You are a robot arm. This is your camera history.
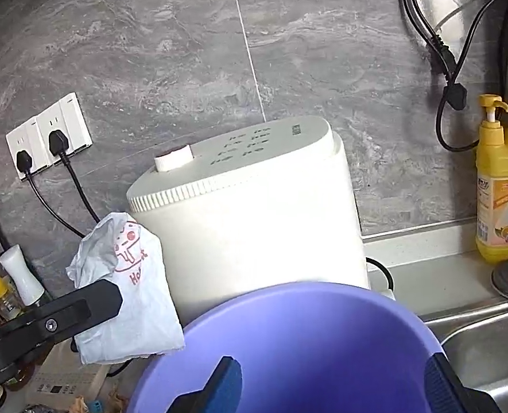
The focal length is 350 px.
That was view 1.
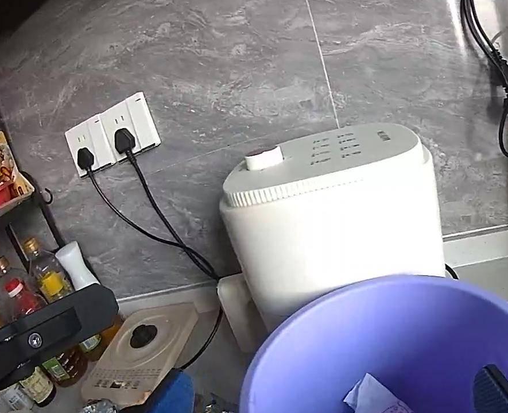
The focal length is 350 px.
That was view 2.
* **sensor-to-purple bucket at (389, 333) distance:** 26.3 centimeters
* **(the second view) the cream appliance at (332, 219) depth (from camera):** 26.5 centimeters
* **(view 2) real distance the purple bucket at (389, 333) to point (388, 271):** 5.4 centimeters
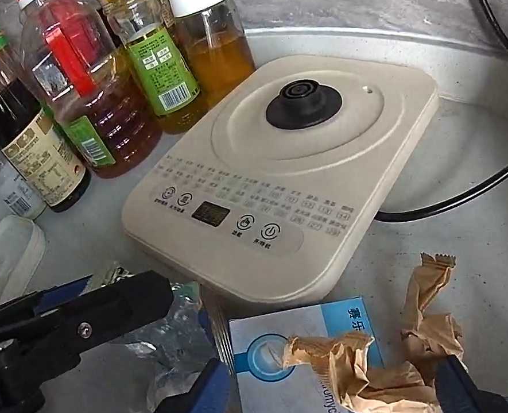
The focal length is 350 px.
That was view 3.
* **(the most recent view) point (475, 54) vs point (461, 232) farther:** point (475, 54)
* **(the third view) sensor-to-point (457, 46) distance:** 22.9 centimeters
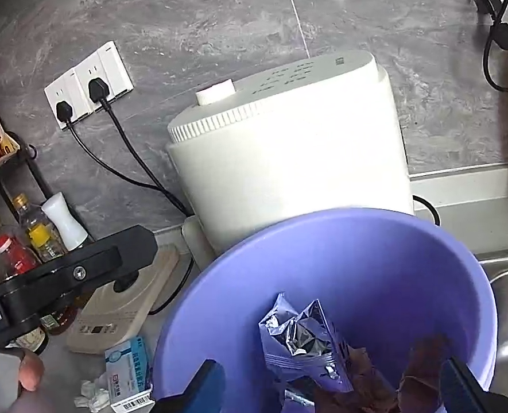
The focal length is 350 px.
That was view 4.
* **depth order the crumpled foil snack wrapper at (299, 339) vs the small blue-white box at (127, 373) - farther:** the small blue-white box
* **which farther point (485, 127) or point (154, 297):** point (154, 297)
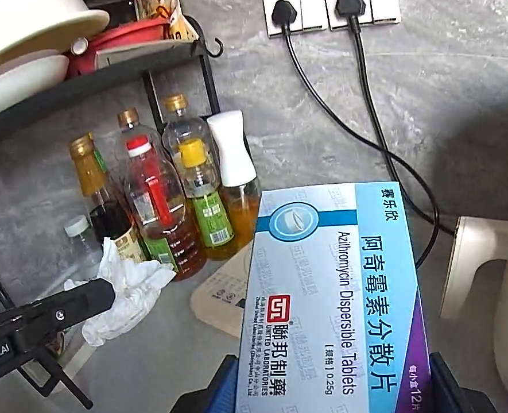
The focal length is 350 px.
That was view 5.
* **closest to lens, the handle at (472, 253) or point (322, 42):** the handle at (472, 253)
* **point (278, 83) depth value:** 47.6 centimeters
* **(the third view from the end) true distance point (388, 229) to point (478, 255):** 5.5 centimeters
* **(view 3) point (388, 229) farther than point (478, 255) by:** 3.0 centimeters
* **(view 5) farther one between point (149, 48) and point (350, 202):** point (149, 48)
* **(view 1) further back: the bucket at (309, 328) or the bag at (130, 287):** the bucket
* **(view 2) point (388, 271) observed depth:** 27.1 centimeters
